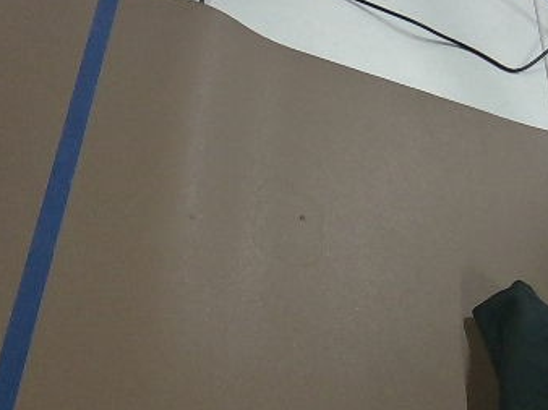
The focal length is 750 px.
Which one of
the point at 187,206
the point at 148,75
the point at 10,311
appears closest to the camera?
the point at 10,311

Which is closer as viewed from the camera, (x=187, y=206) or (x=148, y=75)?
(x=187, y=206)

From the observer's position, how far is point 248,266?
0.371 metres

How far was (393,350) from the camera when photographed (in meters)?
0.377

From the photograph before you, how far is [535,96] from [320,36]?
22.1 centimetres

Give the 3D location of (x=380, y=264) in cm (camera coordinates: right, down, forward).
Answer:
(5.7, 3.2, 40.0)

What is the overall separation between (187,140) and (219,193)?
0.034 meters

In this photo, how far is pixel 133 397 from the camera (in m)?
0.321

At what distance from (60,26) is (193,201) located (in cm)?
11.8

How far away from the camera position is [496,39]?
2.340 feet

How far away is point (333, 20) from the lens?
0.644m

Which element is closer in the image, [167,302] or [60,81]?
[167,302]

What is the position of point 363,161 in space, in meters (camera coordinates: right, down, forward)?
(0.052, -0.025, 0.432)

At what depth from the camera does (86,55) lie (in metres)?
0.399

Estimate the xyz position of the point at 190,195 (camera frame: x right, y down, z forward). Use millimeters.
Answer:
(-41, -5, 380)

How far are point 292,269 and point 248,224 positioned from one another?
32 millimetres

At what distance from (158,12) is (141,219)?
13.3cm

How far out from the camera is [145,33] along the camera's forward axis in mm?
420

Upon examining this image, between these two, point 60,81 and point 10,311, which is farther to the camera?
point 60,81

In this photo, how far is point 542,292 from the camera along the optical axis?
17.03 inches

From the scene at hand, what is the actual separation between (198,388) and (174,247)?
0.068 m

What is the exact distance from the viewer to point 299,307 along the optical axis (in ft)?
1.216

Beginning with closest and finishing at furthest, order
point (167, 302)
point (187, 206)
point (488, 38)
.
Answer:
point (167, 302) → point (187, 206) → point (488, 38)
